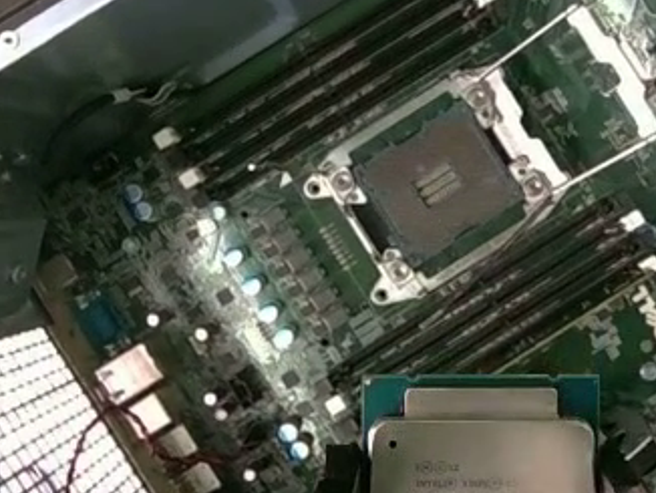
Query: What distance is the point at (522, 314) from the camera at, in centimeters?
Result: The point at (522, 314) sits about 34cm away.
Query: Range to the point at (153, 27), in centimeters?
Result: Close to 27cm.
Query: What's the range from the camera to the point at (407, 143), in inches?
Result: Looks like 14in.
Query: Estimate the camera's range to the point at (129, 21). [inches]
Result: 10in, roughly.
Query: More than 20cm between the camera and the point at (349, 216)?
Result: Yep
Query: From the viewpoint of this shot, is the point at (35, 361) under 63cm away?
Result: Yep
